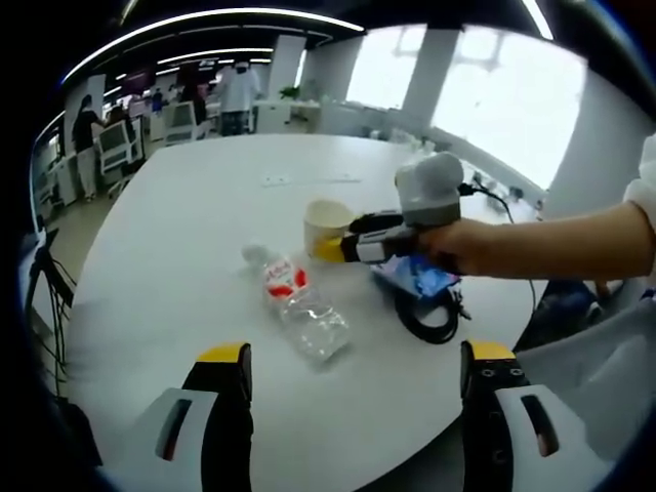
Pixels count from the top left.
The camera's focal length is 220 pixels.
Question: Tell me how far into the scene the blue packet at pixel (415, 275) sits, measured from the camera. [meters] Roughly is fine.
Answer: 0.29 meters.

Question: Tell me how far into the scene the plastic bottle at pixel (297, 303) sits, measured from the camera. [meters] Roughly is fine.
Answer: 0.21 meters.

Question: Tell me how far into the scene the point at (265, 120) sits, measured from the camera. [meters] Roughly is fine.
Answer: 2.43 meters.

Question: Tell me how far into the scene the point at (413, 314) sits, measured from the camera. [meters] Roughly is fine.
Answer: 0.29 meters.

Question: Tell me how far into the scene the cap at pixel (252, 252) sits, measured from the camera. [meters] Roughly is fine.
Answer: 0.26 meters.

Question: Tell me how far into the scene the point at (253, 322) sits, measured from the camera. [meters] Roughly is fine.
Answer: 0.23 meters.

